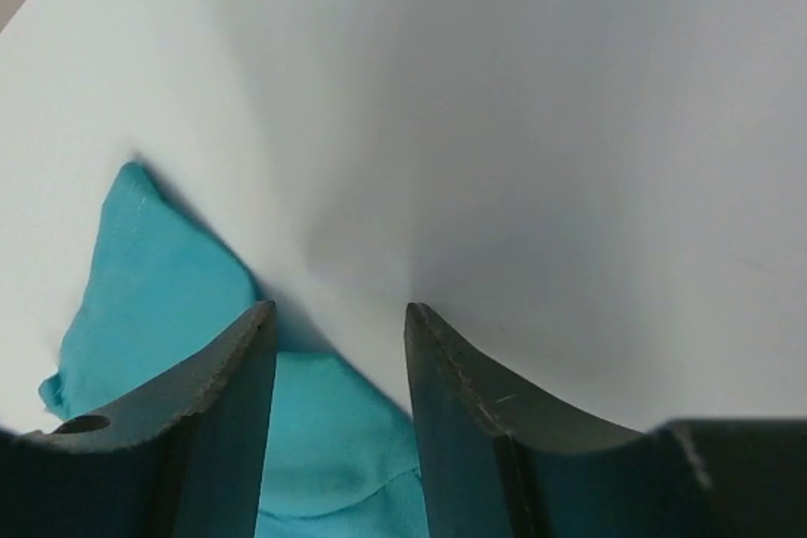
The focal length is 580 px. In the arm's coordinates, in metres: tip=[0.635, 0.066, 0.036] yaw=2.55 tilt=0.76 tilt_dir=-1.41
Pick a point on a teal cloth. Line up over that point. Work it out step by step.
Teal cloth: pixel (343, 523)
Where the gripper would land: (371, 287)
Gap right in the picture: about -0.007 m
Gap up in the picture: about -0.084 m
Picture right, in the arm's axes = (cos(yaw), sin(yaw)) = (cos(2.55), sin(2.55)) = (-0.830, 0.558)
Picture up, in the arm's axes = (-sin(yaw), cos(yaw)) = (-0.558, -0.830)
Move = gap right * picture right + gap up * picture up = -0.007 * (-0.830, 0.558) + (-0.084) * (-0.558, -0.830) = (0.053, 0.066) m
Goal = tip + move = (0.635, 0.066) + (0.053, 0.066) = (0.688, 0.132) m
Length of the move = sqrt(0.053^2 + 0.066^2) = 0.085 m
Lined up before moving (within 0.02 m)? 0.085 >= 0.02, so no
